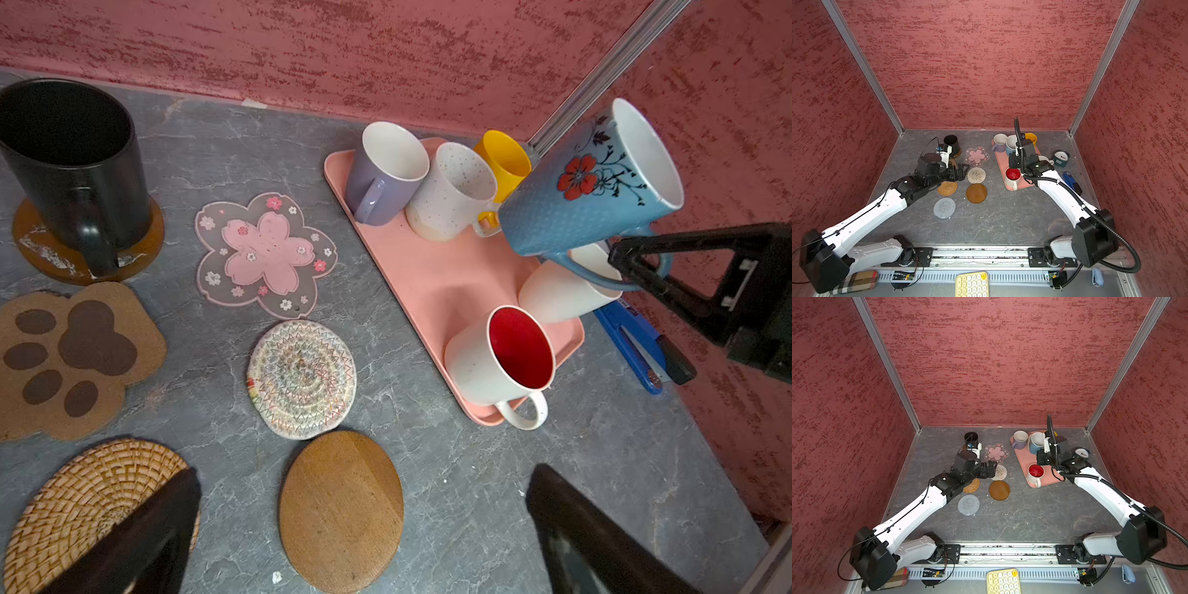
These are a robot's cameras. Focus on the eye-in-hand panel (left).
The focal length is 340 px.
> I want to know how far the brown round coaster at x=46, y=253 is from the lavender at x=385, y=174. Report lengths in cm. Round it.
approximately 31 centimeters
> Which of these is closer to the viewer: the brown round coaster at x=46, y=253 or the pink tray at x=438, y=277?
the brown round coaster
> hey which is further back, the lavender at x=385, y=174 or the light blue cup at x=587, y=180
the lavender
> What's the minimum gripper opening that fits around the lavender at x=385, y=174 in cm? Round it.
approximately 8 centimeters
